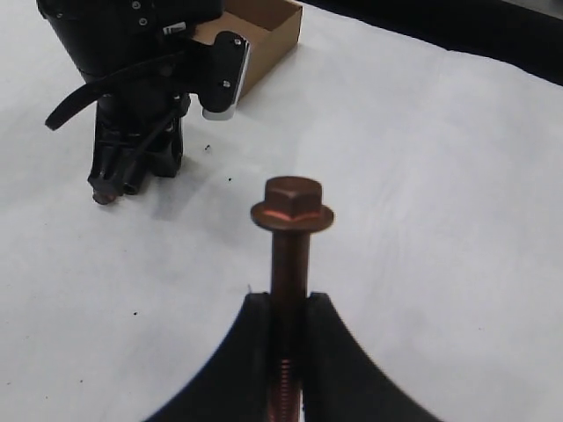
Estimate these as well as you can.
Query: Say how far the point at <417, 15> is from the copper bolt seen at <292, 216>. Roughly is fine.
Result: 0.65 meters.
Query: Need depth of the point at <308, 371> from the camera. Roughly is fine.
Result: 0.09 meters.
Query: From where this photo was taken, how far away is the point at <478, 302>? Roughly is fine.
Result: 0.37 meters.
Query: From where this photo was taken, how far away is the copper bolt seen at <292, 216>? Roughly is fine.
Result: 0.10 meters.
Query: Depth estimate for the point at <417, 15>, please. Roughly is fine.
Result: 0.65 meters.
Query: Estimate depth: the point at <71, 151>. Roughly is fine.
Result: 0.42 meters.
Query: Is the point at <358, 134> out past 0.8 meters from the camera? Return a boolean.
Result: False
